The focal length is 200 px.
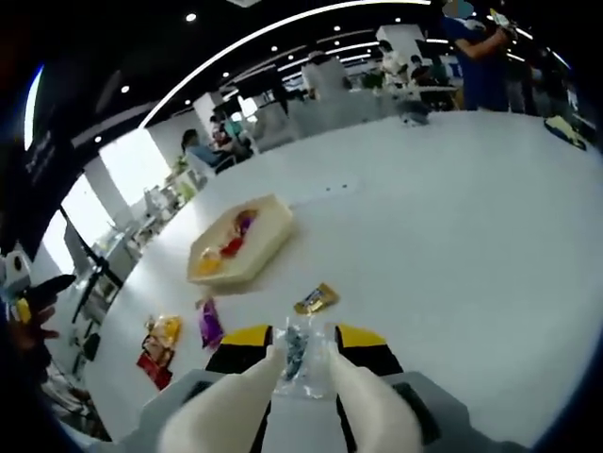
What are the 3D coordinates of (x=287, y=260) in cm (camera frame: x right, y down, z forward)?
(-2.3, 3.5, 26.9)

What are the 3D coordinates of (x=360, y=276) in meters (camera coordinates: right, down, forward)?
(0.060, 0.045, 0.206)

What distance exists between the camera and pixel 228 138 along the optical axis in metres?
3.55

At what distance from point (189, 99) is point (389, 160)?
6.62 m

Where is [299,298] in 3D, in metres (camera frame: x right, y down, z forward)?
(-0.006, 0.072, 0.213)

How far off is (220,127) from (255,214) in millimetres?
4035

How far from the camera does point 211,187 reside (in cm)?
83.2

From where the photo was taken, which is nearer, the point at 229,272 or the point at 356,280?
the point at 356,280

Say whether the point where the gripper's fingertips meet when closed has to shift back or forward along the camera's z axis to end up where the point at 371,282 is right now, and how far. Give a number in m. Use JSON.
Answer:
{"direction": "forward", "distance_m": 0.067}

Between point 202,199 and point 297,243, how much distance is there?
2.018 ft

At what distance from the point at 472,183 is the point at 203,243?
0.50 m

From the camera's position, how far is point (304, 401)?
12.3cm

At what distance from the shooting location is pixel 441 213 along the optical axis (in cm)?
22.3

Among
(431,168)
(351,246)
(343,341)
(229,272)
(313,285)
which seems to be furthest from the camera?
(431,168)

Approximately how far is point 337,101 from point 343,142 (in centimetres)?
43.8

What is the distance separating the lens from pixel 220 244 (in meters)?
0.35

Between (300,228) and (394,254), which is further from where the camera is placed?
(300,228)

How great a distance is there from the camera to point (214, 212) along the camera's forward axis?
535mm

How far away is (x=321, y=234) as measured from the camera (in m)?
0.28

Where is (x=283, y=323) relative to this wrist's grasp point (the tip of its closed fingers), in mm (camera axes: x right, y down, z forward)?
(-34, 38, 66)

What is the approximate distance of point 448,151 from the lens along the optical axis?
33.7 centimetres

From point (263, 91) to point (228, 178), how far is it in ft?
6.94

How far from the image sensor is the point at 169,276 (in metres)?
0.36

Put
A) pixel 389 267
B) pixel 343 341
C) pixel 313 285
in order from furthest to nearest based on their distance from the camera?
1. pixel 313 285
2. pixel 389 267
3. pixel 343 341

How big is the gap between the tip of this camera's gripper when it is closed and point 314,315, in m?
0.07

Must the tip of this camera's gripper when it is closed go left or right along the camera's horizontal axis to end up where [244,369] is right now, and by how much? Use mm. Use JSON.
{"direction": "left", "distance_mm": 35}
